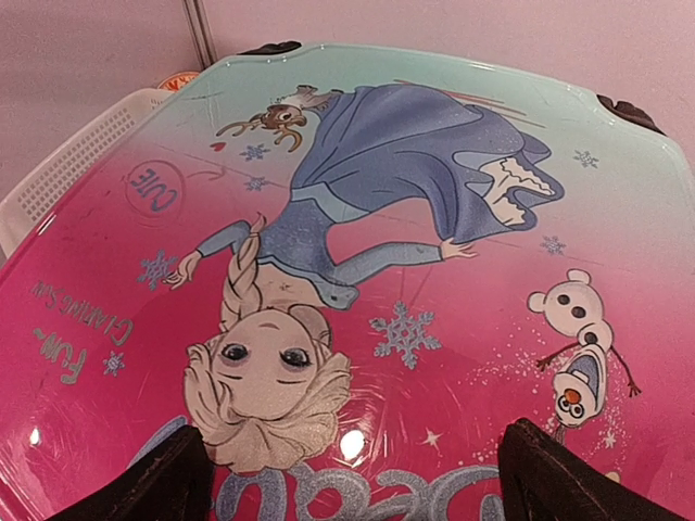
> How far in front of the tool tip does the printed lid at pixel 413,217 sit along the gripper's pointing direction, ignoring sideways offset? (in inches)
3.2
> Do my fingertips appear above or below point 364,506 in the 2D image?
above
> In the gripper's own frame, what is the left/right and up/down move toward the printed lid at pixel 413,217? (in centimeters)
right by 2.5, then up by 3.8
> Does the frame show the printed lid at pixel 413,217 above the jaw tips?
yes
